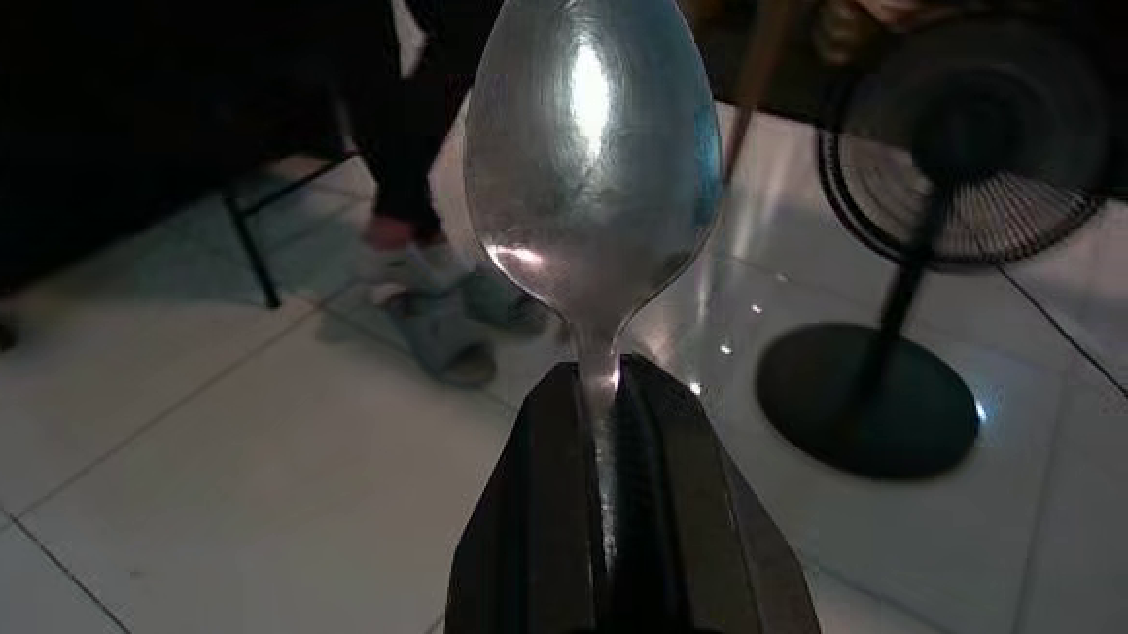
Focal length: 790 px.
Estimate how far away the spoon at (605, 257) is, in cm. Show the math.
Actual size ≈ 3.1 cm
Edge pixels: (489, 257), (691, 257)
Size in pixels = 691 - 489 = 202 px
Depth = focal length * actual size / size in pixels = 790 * 3.1 / 202 = 12.1 cm
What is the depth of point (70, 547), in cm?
102.0
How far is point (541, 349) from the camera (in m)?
1.268
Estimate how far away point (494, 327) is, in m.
1.304
